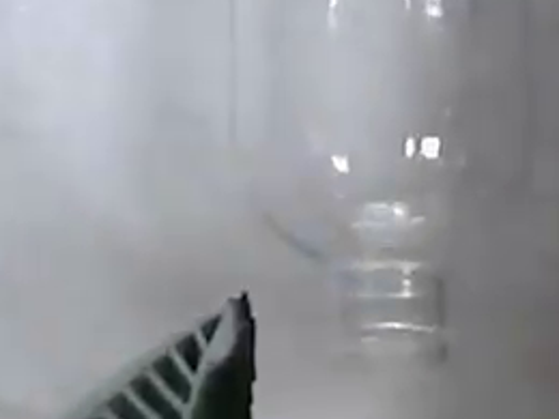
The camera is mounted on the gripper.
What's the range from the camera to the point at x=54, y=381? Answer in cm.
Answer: 16.1
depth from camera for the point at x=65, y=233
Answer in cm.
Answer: 16.3
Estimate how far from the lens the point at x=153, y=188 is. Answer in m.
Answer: 0.163
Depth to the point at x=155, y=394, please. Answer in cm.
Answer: 11.0
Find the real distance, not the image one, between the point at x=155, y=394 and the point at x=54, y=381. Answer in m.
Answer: 0.056
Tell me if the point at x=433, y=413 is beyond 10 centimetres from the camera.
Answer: Yep.
